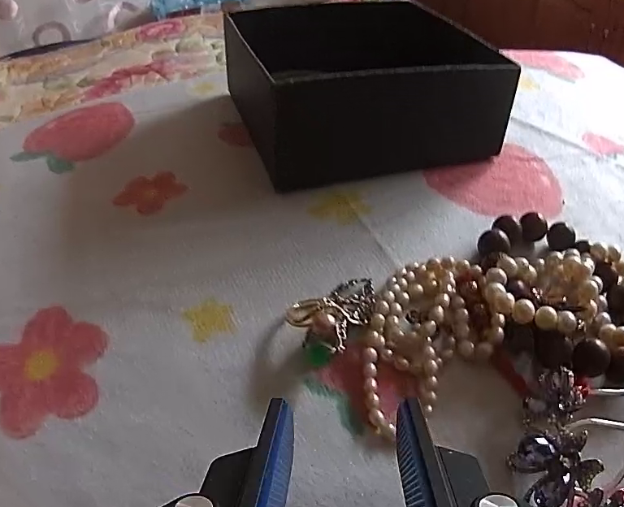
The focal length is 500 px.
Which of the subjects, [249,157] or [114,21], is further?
[114,21]

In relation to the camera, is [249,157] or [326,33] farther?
[326,33]

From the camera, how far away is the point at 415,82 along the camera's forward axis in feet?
0.70

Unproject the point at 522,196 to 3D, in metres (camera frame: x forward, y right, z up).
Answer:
(0.238, 0.106, 0.030)

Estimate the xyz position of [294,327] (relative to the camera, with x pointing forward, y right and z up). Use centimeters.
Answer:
(17.7, -0.6, -2.6)

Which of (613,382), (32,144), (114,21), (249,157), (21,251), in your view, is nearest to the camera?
(613,382)

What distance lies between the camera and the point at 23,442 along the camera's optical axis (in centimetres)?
13.9

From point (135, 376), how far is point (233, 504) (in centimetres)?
9.3

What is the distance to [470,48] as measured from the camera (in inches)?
10.16

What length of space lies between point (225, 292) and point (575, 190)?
0.19 meters

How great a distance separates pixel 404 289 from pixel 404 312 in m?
0.01

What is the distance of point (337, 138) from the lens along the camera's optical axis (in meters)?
0.22

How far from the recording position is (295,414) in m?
0.15

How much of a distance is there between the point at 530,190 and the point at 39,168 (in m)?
0.27

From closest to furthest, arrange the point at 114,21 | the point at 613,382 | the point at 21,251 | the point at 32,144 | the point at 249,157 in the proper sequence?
the point at 613,382
the point at 21,251
the point at 249,157
the point at 32,144
the point at 114,21

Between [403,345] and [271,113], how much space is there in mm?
112

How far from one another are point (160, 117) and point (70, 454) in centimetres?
21.8

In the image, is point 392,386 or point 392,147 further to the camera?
point 392,147

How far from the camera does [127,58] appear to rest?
113.9 cm

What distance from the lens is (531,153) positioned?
0.888 ft

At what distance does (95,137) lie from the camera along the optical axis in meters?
0.28

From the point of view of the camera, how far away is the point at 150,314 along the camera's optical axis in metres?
0.18

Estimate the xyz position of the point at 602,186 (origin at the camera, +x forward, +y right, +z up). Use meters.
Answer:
(0.249, 0.164, 0.041)
